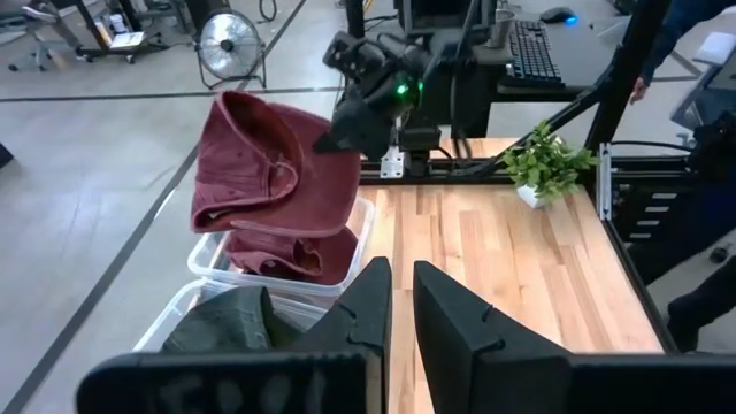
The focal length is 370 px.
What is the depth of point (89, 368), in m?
1.463
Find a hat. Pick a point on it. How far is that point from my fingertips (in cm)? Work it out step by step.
Where the fingertips would meet: pixel (405, 275), depth ~ 11.0 cm
Hat: pixel (274, 189), depth ~ 45.9 cm
Forward = object depth - fingertip depth = 45.9 - 11.0 = 34.9 cm
Right of the fingertips ~ -12.9 cm
Down from the fingertips ~ -4.6 cm
Straight-line distance = sqrt(forward**2 + right**2 + down**2) = sqrt(34.9**2 + (-12.9)**2 + (-4.6)**2) = 37.5 cm
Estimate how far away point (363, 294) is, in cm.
8.1
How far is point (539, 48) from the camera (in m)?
1.110
